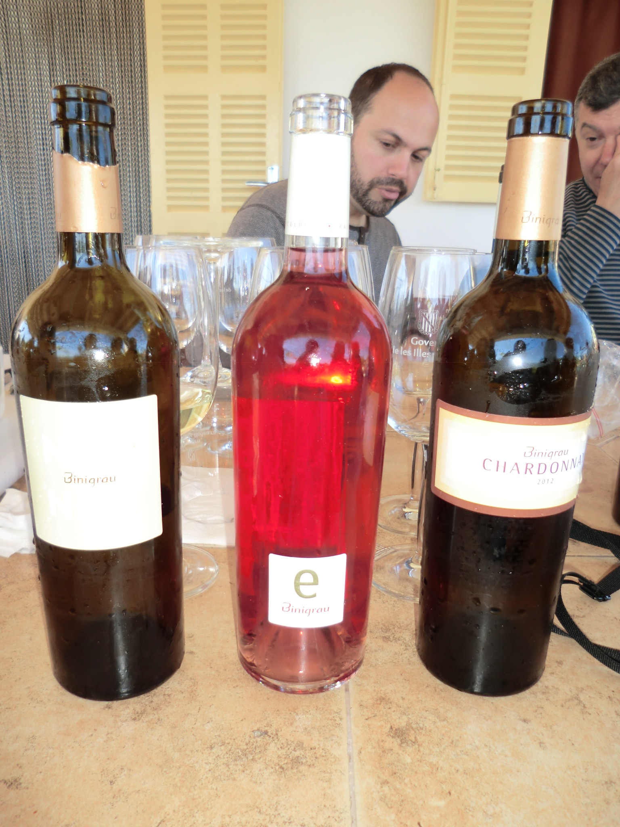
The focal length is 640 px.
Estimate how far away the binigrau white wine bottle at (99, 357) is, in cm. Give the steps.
Edge pixels: (91, 86), (103, 698)
True size ≈ 32.3 cm
Size in pixels = √((103 - 91)² + (698 - 86)²) = 612 px
Distance = focal length · true size / size in pixels = 640 · 32.3 / 612 = 33.8 cm
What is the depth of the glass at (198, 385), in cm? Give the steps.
Edge pixels: (153, 236), (202, 590)
True size ≈ 24.5 cm
Size in pixels = √((202 - 153)² + (590 - 236)²) = 357 px
Distance = focal length · true size / size in pixels = 640 · 24.5 / 357 = 43.9 cm
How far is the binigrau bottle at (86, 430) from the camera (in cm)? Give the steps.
Edge pixels: (90, 88), (102, 701)
True size ≈ 32.4 cm
Size in pixels = √((102 - 90)² + (701 - 88)²) = 613 px
Distance = focal length · true size / size in pixels = 640 · 32.4 / 613 = 33.8 cm
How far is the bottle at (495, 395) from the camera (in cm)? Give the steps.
Edge pixels: (540, 99), (484, 694)
True size ≈ 32.3 cm
Size in pixels = √((540 - 484)² + (694 - 99)²) = 598 px
Distance = focal length · true size / size in pixels = 640 · 32.3 / 598 = 34.6 cm
